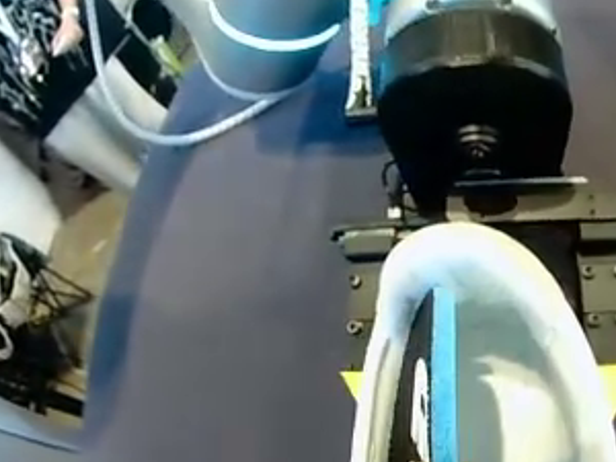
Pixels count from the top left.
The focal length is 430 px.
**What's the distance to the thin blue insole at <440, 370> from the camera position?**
9.6 centimeters

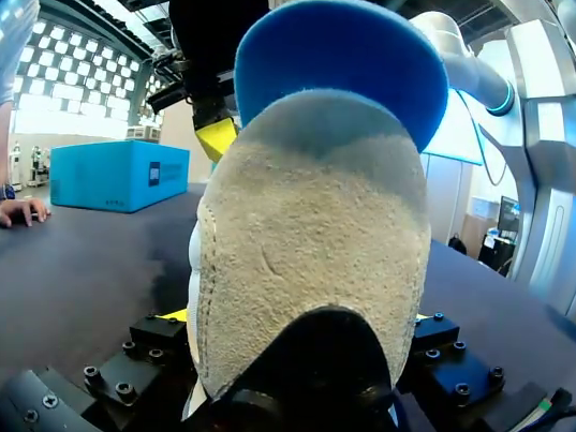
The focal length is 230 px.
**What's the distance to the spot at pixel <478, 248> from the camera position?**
197.4 centimeters

